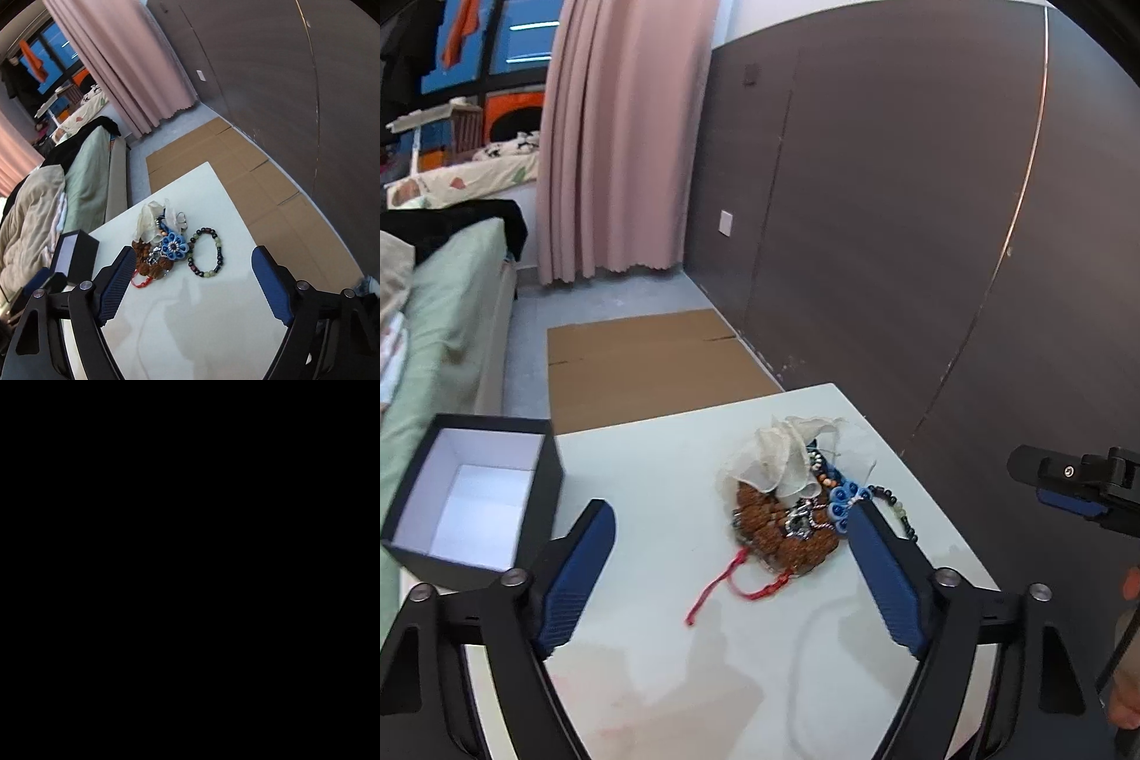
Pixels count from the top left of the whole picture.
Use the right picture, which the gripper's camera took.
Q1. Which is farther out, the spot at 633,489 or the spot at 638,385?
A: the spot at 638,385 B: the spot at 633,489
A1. A

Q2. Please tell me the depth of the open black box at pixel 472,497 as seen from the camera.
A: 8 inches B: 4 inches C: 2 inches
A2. A

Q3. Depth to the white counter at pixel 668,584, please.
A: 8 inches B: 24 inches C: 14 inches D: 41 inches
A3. A

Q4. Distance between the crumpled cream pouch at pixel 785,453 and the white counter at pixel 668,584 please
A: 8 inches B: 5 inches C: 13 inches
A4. B

